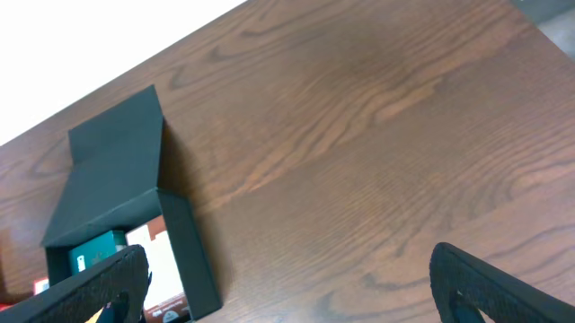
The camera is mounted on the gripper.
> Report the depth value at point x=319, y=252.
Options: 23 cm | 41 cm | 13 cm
41 cm
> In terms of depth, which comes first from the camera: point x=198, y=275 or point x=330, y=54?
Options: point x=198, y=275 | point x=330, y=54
point x=198, y=275
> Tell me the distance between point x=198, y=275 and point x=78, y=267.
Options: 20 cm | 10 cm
20 cm
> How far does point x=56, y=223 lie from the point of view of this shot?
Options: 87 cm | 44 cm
44 cm
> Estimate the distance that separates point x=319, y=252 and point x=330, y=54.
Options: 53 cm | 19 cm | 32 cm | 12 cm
32 cm
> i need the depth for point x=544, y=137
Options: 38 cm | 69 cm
38 cm
